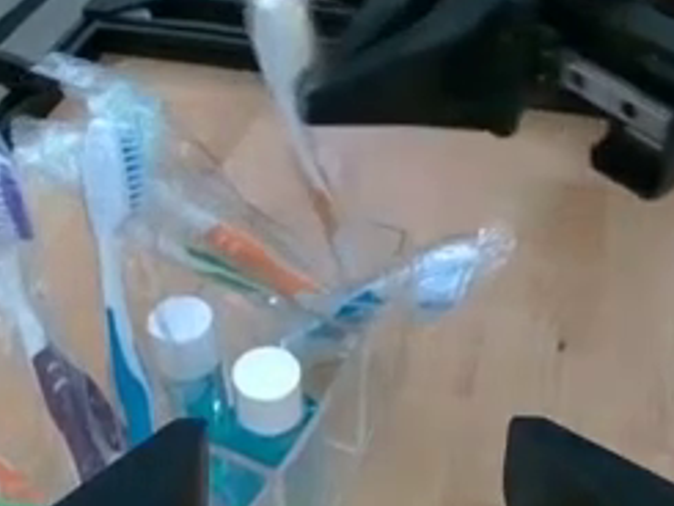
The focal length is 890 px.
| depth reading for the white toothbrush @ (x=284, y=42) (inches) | 12 |
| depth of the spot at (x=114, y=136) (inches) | 9 |
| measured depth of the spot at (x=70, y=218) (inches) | 19 |
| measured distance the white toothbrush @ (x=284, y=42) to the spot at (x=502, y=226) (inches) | 8 |
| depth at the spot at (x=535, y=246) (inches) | 18 |
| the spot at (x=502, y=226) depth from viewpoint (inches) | 19 |
